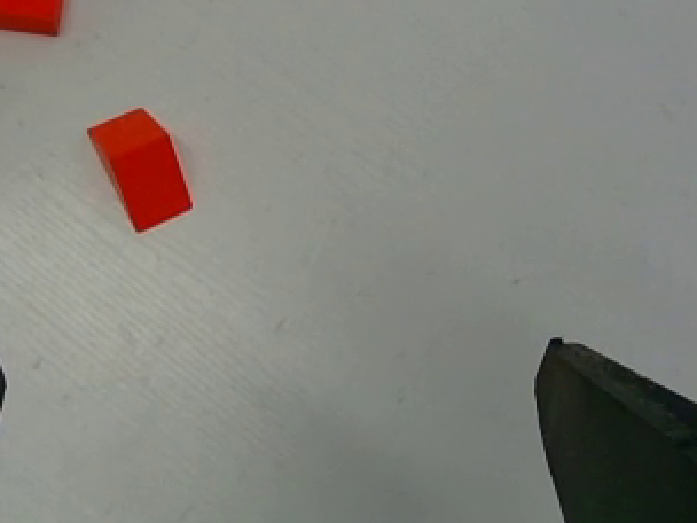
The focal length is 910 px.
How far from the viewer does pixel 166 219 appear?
351 mm

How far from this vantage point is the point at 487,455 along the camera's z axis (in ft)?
1.166

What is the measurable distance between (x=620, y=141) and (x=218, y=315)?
19.1 centimetres

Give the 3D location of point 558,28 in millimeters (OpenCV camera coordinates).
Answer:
(93, -104, 411)

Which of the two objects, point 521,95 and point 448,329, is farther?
point 521,95

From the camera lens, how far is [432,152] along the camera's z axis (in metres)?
0.383

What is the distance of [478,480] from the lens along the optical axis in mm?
352

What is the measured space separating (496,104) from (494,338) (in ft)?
0.334

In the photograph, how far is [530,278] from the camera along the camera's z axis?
1.239 feet

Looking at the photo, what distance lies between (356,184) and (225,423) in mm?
110

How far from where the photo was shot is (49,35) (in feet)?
1.181

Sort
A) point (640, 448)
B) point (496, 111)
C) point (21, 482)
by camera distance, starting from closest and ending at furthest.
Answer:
point (640, 448)
point (21, 482)
point (496, 111)

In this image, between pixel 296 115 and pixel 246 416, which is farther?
pixel 296 115

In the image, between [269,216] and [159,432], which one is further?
[269,216]

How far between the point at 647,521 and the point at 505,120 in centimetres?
30.0

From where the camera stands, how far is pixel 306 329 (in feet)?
1.157

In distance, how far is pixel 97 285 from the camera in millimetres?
340

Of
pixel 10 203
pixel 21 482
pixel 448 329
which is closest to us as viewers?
pixel 21 482

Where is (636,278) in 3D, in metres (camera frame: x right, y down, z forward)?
(0.119, 0.007, 0.387)

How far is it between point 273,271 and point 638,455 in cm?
25.4

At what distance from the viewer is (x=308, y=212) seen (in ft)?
1.197

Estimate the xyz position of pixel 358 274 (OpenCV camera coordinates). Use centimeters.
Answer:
(0.4, 0.5, 36.3)

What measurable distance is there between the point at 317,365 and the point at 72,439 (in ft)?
0.314
